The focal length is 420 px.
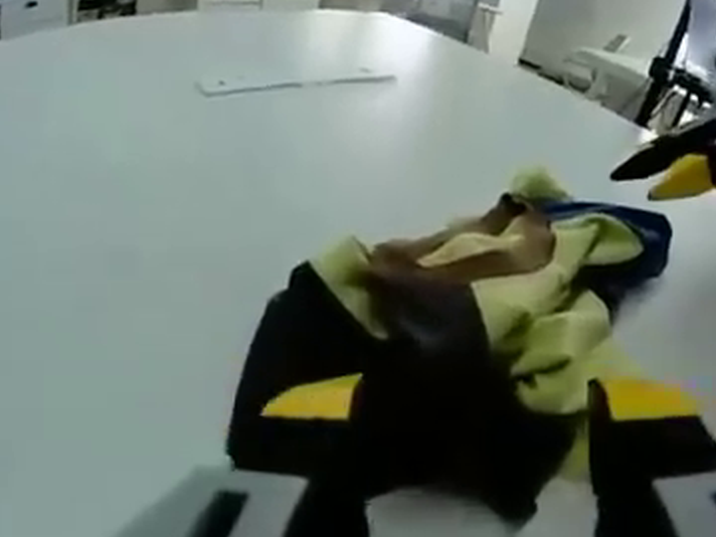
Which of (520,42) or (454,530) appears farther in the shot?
(520,42)

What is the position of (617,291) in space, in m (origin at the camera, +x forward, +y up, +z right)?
(0.264, -0.022, 0.186)

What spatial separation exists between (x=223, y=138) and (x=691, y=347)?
0.42 m

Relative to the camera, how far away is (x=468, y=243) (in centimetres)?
20.6

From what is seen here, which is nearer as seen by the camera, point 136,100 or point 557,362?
point 557,362

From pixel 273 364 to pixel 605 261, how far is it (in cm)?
20.4

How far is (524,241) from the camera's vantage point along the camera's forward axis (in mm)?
214

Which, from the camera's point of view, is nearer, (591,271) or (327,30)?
(591,271)

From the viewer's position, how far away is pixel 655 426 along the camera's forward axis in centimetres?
7.6

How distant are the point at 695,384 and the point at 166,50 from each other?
0.78 m

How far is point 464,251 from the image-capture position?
19.8cm

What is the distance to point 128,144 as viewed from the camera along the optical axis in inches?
13.20

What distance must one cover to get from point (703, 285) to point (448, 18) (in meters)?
2.90

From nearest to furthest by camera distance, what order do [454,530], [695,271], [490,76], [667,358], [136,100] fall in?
[454,530], [667,358], [695,271], [136,100], [490,76]

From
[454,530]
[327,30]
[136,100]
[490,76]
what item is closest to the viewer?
[454,530]

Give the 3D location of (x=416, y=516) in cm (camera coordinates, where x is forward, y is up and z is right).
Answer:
(14.7, -10.1, 1.6)

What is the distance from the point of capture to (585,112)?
2.134ft

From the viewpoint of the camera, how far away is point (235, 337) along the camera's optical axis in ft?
0.68

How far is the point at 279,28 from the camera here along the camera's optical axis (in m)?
0.75

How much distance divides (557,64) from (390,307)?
531.0 centimetres

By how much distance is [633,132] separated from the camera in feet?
2.02

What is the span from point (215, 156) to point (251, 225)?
103mm

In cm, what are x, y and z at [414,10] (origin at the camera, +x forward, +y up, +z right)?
(267.6, 189.6, 32.9)
